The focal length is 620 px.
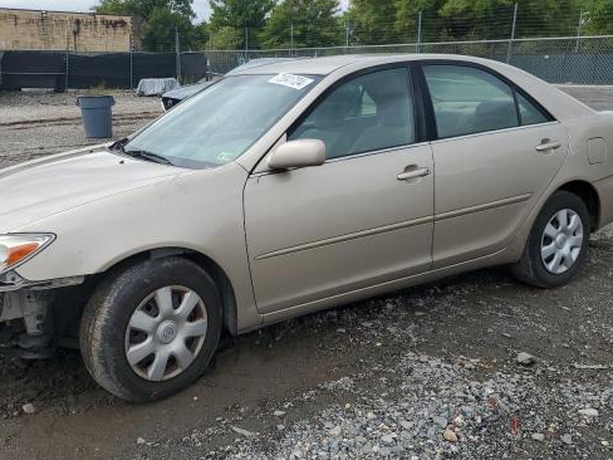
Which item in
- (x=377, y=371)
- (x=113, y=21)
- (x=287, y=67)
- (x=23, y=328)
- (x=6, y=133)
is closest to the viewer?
(x=23, y=328)

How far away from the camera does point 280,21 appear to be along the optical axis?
46904mm

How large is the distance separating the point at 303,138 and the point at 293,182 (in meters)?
0.28

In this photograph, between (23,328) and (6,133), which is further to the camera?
(6,133)

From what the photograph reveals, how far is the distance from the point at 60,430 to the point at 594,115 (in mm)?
4025

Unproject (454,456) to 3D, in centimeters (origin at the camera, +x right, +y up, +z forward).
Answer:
(62, -96, 266)

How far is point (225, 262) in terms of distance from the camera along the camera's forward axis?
3017mm

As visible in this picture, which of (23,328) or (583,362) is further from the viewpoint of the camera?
(583,362)

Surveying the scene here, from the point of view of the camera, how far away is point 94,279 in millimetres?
2800

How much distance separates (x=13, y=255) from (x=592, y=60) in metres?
23.2

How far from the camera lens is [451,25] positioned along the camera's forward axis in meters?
38.8

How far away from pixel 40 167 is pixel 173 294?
1328 millimetres

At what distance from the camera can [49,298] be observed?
2722mm

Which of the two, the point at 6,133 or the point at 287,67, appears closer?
the point at 287,67

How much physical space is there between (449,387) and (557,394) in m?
0.53

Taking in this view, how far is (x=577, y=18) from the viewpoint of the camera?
3475 centimetres

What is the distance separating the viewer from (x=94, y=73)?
3012cm

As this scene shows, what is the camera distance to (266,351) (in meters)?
3.57

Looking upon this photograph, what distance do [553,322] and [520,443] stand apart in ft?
4.62

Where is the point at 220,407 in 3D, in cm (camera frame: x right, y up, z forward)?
(-42, -86, 300)

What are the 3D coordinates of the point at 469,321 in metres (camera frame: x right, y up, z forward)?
(1.02, -0.58, 3.98)

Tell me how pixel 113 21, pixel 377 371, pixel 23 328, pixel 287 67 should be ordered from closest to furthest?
pixel 23 328, pixel 377 371, pixel 287 67, pixel 113 21

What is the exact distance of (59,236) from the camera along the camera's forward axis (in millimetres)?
2646
